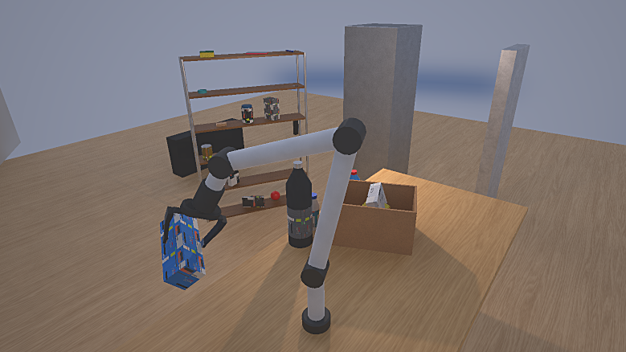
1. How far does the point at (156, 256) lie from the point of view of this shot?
2.55 m
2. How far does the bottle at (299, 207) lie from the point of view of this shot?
1.23 m
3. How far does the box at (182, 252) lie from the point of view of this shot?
0.93 m
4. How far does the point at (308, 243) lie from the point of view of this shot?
1.30 m
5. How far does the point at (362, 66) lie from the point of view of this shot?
2.73 m
